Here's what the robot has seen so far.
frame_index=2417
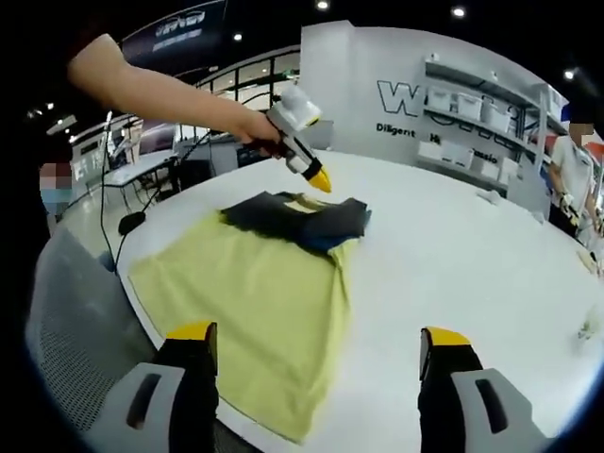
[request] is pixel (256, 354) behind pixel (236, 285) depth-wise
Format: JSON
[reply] {"answer": false}
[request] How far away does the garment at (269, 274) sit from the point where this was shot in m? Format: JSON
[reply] {"answer_m": 0.272}
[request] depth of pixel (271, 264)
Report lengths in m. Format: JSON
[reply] {"answer_m": 0.289}
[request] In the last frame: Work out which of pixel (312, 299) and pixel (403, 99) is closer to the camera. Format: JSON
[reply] {"answer": "pixel (312, 299)"}
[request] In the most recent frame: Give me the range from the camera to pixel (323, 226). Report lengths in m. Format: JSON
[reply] {"answer_m": 0.343}
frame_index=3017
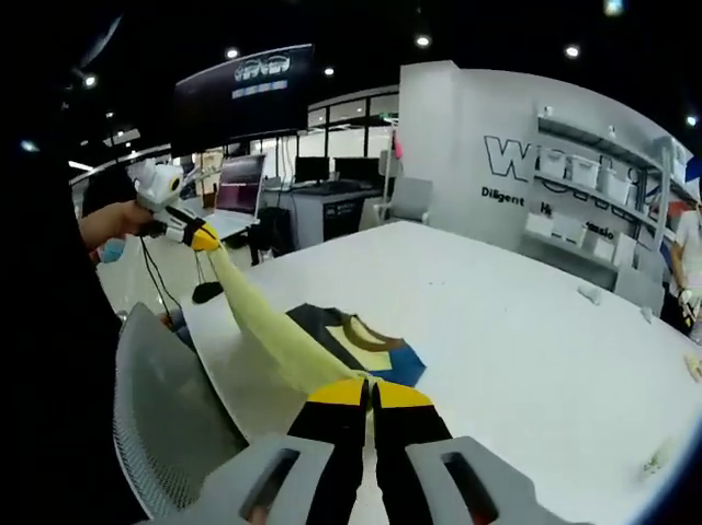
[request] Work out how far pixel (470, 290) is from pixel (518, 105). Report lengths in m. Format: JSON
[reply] {"answer_m": 2.629}
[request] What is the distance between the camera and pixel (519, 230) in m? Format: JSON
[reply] {"answer_m": 2.179}
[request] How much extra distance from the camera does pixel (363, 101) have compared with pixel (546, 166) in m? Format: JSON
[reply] {"answer_m": 1.894}
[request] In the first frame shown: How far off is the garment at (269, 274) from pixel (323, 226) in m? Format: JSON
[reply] {"answer_m": 0.128}
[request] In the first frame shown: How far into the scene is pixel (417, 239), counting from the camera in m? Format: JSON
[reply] {"answer_m": 0.355}
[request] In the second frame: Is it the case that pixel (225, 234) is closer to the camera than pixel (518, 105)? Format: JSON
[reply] {"answer": true}
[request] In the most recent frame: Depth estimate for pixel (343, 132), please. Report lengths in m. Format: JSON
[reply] {"answer_m": 3.805}
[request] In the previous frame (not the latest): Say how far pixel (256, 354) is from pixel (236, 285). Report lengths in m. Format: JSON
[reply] {"answer_m": 0.106}
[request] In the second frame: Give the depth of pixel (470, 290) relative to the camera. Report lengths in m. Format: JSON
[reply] {"answer_m": 0.630}
